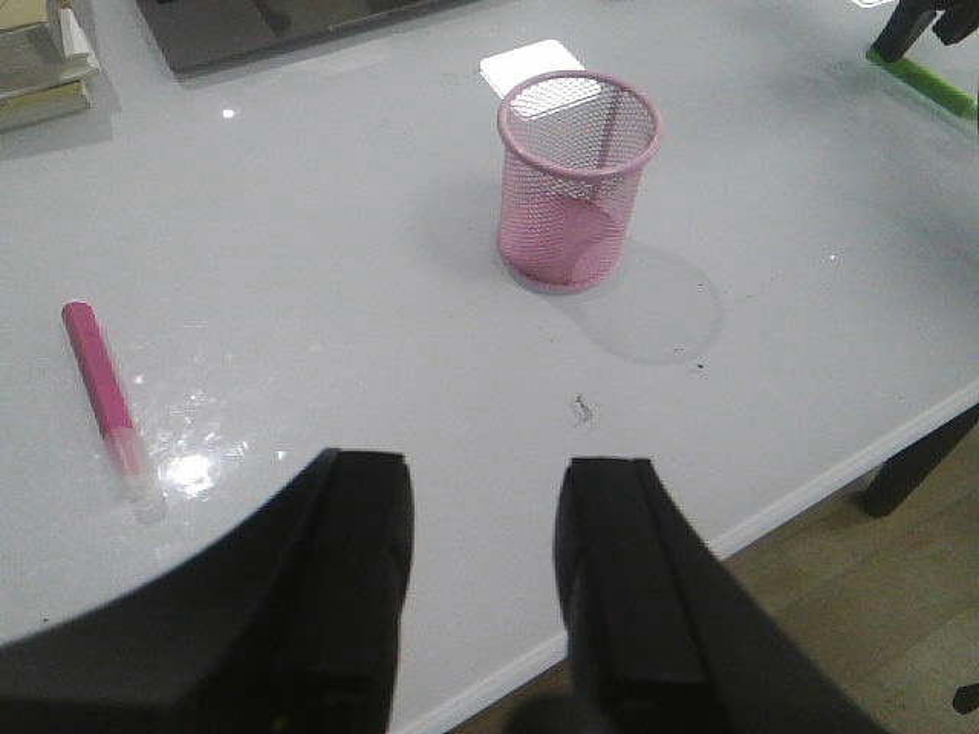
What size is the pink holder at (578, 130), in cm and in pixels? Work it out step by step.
Real size ≈ 12.6 cm
Edge pixels: (579, 72), (579, 289)
Size in pixels = 289 − 72 = 217 px
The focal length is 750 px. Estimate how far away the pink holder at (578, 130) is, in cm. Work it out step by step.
Distance from the camera = focal length × real size / size in pixels = 750 × 12.6 / 217 = 43.5 cm
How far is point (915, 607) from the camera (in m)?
1.08
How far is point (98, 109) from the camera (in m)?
0.55
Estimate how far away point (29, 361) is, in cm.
42.3
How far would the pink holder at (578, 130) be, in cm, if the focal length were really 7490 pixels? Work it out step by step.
Distance from the camera = focal length × real size / size in pixels = 7490 × 12.6 / 217 = 434.9 cm
